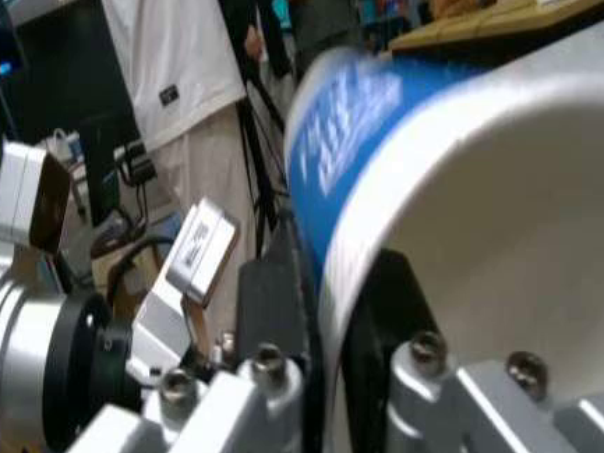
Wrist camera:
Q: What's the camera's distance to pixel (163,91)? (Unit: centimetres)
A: about 106.8 cm
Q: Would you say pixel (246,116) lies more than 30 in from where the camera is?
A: yes
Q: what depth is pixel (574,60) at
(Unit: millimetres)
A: about 658 mm
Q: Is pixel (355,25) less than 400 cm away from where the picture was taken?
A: yes
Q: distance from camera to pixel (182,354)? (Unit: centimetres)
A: about 23.2 cm
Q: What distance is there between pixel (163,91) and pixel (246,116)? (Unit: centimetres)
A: about 23.2 cm
